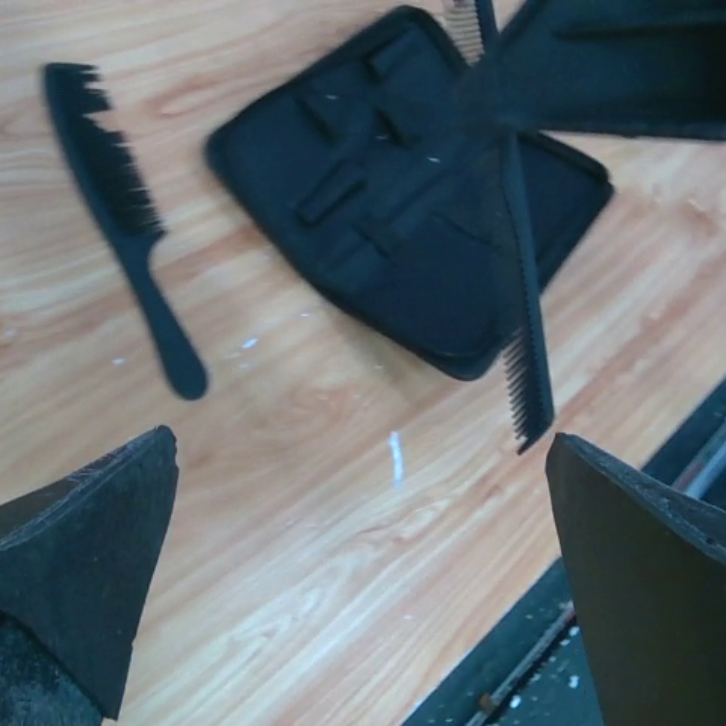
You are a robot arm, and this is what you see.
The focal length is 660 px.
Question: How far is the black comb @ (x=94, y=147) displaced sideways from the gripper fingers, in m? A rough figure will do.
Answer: left by 0.15m

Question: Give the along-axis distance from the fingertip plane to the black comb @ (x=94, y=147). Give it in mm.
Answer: approx. 238mm

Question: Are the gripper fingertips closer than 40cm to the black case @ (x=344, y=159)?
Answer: yes

